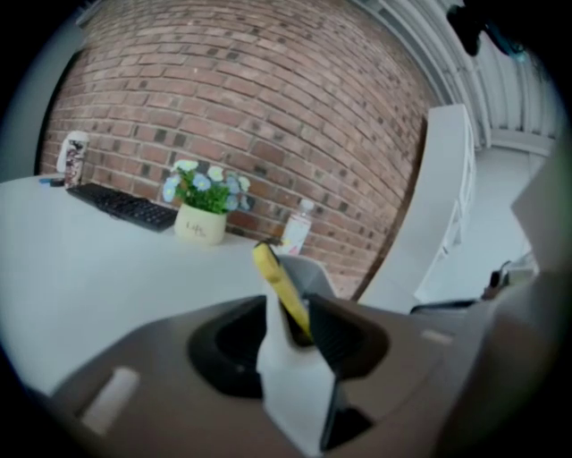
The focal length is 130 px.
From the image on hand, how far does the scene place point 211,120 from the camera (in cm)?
30.1

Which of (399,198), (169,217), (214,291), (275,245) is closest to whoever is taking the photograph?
(214,291)

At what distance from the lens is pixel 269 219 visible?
1.492ft

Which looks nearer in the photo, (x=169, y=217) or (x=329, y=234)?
(x=169, y=217)

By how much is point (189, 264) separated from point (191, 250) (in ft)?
0.16

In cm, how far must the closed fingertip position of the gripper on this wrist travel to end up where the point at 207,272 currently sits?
17.7

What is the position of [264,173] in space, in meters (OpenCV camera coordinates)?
(-0.072, -0.177, 0.400)

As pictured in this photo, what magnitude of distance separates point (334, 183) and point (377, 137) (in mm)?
327

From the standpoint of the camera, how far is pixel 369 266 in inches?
28.25

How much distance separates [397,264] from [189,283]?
32.48 inches

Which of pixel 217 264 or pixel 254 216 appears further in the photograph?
pixel 254 216

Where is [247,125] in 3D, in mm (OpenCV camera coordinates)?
(-119, -312, 337)

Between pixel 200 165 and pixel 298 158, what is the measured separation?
0.30 metres

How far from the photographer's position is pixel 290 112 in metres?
0.35

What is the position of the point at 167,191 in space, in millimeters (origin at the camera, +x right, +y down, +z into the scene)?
(-232, -73, 206)

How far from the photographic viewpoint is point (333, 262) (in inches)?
24.08

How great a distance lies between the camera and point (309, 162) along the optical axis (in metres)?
0.43

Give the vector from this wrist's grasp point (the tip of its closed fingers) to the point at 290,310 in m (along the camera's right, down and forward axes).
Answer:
(-0.004, 0.023, 0.005)

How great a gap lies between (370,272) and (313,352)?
842 mm

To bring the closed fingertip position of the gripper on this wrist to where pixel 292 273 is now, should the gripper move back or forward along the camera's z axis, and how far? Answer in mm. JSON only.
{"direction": "forward", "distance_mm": 93}

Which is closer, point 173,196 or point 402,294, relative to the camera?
point 173,196

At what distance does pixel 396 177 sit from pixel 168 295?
3.023ft

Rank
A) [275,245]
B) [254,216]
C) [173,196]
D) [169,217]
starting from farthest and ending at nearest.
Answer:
[275,245], [254,216], [169,217], [173,196]

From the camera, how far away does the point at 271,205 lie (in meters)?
0.44

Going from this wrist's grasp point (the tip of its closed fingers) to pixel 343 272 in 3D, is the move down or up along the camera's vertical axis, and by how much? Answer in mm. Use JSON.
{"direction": "down", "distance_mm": 172}

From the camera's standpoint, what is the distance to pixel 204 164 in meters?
0.34

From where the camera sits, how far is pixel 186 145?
0.999 ft
